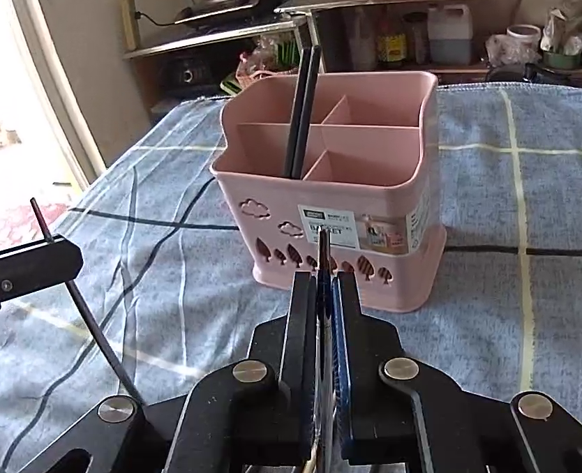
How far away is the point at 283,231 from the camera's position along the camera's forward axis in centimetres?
30.4

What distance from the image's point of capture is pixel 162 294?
0.365m

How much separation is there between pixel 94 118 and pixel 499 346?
1.488 m

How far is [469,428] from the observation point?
0.063m

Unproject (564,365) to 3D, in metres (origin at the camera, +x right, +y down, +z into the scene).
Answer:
(0.168, 0.087, 0.221)

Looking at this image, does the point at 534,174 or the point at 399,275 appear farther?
the point at 534,174

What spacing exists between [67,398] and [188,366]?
11.1 cm

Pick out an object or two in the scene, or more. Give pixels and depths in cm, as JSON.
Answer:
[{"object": "pink divided utensil basket", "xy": [342, 197], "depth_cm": 25.1}]

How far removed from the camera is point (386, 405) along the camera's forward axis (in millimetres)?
76

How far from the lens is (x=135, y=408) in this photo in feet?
0.243

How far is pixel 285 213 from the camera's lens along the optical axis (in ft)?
0.946

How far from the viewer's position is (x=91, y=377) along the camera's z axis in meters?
0.309

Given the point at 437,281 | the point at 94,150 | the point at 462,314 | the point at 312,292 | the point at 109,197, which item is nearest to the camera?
the point at 312,292

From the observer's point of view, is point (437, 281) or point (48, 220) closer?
point (437, 281)

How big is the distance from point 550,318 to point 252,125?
0.255m

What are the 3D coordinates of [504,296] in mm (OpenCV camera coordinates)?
(150, 47, 278)

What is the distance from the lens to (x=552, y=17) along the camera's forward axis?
3.496 feet

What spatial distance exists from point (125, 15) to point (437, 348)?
1.553 m
